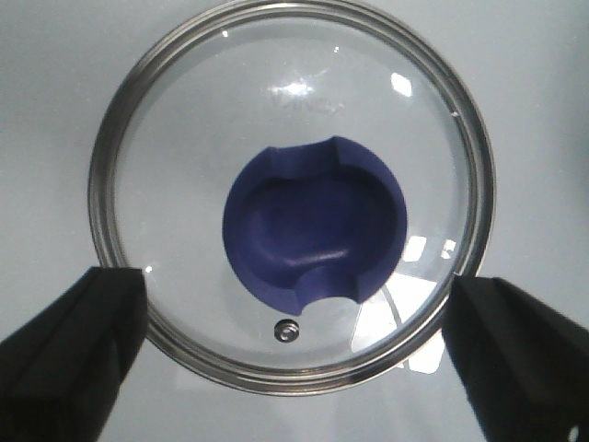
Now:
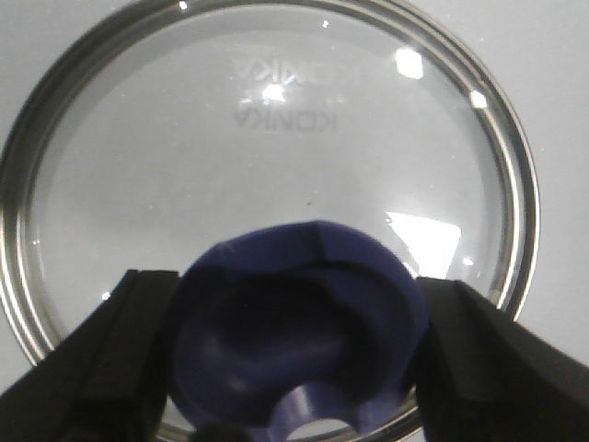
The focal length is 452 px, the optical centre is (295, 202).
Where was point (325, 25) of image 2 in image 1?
[333, 34]
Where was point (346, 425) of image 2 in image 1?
[344, 333]
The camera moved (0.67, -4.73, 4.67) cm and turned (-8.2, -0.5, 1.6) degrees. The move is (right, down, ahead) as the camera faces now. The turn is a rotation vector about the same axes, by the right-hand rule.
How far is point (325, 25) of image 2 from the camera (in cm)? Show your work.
In image 1: (333, 34)
Lens distortion: small
Without the rotation = (333, 34) rotated by (8.2, 0.5, -1.6) degrees = (334, -46)
Shift in y = -46 − 25 = -71 px
Pixels from centre = -46 − 202 = -248 px
Depth = (focal length × move down − pixels from centre × move ahead) ÷ shift = (452 × (-4.73) − (-248) × 4.67) ÷ (-71) = (-2137.96 − (-1158.16)) ÷ (-71) = -979.8 ÷ (-71) = 13.8 cm
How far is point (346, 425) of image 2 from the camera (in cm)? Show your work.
In image 1: (344, 333)
Lens distortion: small
Without the rotation = (344, 333) rotated by (8.2, 0.5, -1.6) degrees = (349, 264)
Shift in y = 264 − 425 = -161 px
Pixels from centre = 264 − 202 = 62 px
Depth = (focal length × move down − pixels from centre × move ahead) ÷ shift = (452 × (-4.73) − 62 × 4.67) ÷ (-161) = (-2137.96 − 289.54) ÷ (-161) = -2427.5 ÷ (-161) = 15.1 cm
